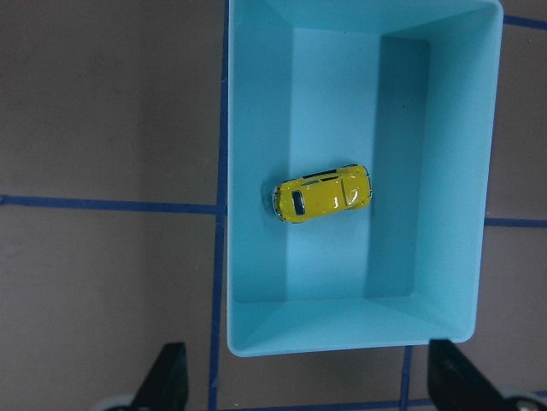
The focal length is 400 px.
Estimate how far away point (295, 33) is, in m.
0.424
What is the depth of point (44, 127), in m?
0.398
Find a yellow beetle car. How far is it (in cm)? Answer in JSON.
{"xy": [318, 194], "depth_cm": 40.6}
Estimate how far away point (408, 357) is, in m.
0.491
